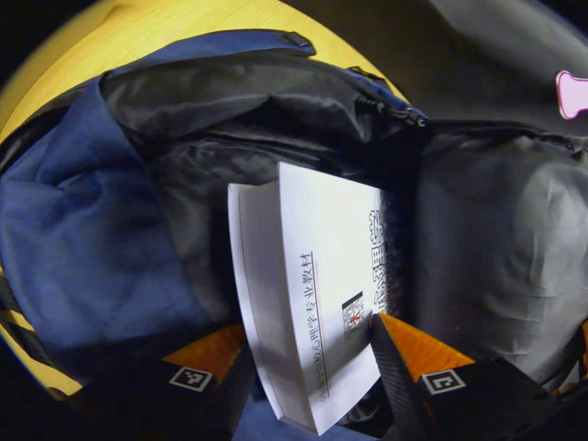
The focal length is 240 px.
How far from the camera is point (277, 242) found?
3.09 inches

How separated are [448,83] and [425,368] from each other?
20.03 inches

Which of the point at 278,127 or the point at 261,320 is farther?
the point at 278,127

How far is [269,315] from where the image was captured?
84mm

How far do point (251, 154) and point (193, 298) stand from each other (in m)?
0.10

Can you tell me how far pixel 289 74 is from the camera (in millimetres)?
99

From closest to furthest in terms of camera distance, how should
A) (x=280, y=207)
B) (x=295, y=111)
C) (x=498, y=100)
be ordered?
1. (x=280, y=207)
2. (x=295, y=111)
3. (x=498, y=100)

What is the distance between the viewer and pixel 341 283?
10.3 centimetres

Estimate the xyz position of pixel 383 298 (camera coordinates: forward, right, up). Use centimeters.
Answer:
(14.3, 6.0, -6.1)

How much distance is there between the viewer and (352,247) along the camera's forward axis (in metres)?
0.11

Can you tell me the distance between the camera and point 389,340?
9.8cm

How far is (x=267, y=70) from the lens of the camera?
94 mm

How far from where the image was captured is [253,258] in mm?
86

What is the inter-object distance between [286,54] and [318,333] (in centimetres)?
26.5

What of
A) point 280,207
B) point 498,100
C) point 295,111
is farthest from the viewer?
point 498,100

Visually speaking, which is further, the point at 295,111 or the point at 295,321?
the point at 295,111

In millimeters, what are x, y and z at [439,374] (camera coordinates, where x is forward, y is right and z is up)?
(53, 48, -63)

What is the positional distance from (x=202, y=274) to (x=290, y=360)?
6.5 cm

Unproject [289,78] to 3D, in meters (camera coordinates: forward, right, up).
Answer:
(0.100, -0.005, 0.083)

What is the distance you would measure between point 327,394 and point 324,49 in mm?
405

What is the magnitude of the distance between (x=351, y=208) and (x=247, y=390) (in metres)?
0.11

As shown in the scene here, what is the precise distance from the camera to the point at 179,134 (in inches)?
3.62
